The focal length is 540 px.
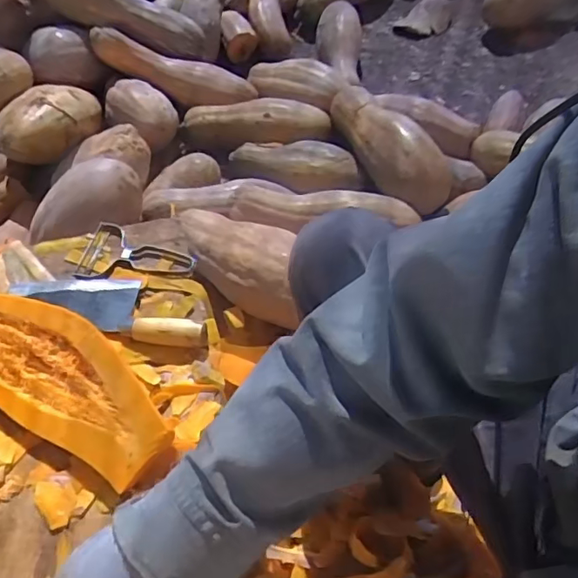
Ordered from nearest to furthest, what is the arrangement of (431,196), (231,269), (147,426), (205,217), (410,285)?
(410,285) < (147,426) < (231,269) < (205,217) < (431,196)

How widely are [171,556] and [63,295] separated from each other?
0.396 m

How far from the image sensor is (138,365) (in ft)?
1.983

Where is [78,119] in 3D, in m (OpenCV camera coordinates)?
(-0.387, -0.311, 0.994)

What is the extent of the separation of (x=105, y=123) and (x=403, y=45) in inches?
26.74

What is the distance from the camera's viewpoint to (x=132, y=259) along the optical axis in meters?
0.693

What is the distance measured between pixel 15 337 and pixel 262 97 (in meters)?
0.692

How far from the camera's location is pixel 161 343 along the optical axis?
60.4 centimetres

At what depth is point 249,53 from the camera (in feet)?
3.914

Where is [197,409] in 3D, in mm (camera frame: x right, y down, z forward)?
(-96, 126, 566)

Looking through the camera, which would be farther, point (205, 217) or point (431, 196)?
point (431, 196)

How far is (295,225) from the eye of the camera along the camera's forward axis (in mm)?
866

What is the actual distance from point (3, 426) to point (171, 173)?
55.9cm

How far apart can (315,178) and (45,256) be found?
1.634ft

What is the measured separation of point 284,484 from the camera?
37.1cm

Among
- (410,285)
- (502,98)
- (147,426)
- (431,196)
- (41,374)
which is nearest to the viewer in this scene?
(410,285)

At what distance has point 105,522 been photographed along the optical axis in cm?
50.4

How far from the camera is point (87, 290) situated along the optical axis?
0.662 meters

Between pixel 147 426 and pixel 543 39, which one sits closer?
pixel 147 426

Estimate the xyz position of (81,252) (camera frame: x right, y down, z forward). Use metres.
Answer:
(-0.270, -0.048, 0.702)

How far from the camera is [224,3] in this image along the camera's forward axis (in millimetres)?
1107

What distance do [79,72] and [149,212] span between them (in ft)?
1.387

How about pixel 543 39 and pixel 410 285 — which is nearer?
pixel 410 285
